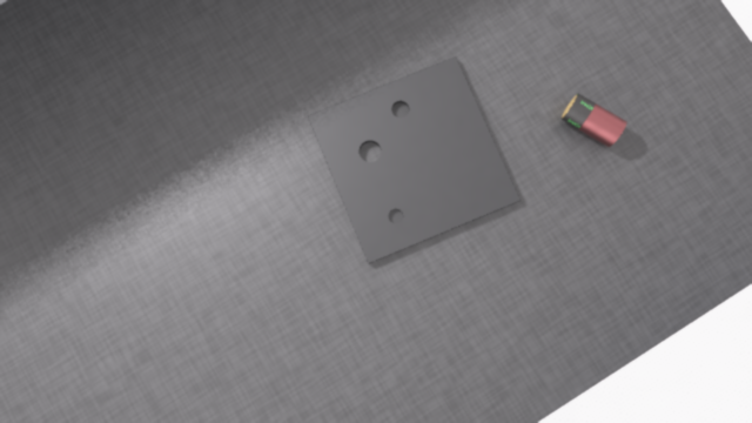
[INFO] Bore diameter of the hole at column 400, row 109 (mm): 20
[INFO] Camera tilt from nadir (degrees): 7
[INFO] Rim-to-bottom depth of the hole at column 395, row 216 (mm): 5
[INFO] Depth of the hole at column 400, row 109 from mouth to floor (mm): 7
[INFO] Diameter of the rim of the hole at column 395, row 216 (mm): 16
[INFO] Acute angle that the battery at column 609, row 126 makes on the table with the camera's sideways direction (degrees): 32
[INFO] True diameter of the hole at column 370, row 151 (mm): 25
